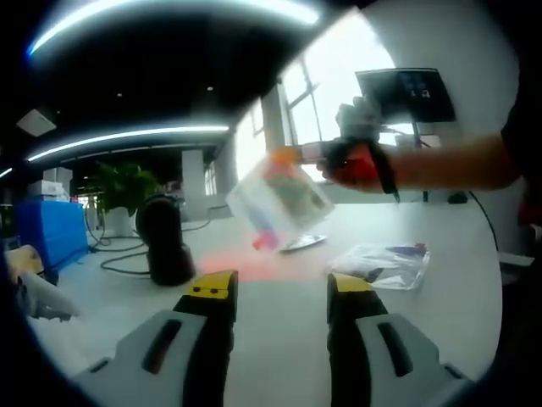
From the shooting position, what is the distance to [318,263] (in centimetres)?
31.0

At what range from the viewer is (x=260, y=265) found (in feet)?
1.126

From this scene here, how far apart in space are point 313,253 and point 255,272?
0.140m

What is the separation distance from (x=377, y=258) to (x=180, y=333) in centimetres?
30.3

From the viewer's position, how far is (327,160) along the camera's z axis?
0.848 feet

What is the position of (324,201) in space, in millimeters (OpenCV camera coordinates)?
(74, 1, 269)

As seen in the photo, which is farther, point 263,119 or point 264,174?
point 263,119

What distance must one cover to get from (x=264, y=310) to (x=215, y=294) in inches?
4.67

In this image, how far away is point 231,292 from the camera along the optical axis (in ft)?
0.301

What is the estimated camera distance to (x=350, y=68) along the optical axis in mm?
1358

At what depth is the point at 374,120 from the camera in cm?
22.5

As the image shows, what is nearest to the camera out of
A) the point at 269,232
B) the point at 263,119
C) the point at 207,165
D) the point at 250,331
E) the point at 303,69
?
the point at 250,331

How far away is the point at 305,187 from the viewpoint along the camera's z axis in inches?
10.99

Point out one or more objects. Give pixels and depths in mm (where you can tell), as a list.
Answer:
- clear packet [279, 202]
- monitor [406, 94]: 717 mm
- black scanner [166, 240]: 233 mm
- white table [279, 339]: 122 mm

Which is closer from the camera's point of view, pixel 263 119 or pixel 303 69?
pixel 303 69

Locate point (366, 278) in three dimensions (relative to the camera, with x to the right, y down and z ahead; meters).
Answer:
(0.121, 0.105, 0.204)

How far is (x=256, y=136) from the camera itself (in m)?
3.314

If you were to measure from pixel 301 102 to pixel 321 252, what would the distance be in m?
2.228
